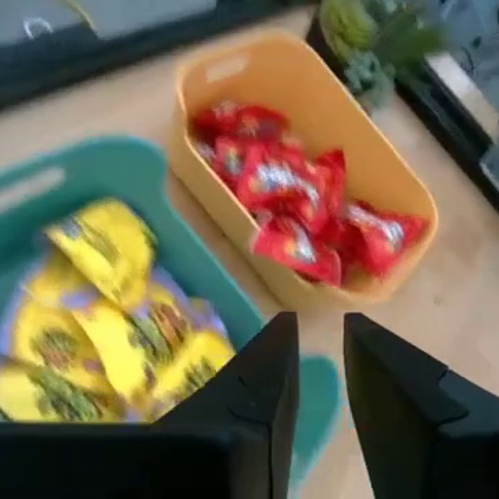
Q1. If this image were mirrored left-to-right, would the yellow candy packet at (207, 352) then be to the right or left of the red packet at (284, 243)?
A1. right

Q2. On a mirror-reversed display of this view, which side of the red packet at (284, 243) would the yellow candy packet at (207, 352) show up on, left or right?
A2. right

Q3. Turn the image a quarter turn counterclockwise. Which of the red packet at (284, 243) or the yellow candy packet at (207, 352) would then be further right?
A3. the yellow candy packet

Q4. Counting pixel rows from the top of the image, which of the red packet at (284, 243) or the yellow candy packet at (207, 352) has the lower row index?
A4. the red packet

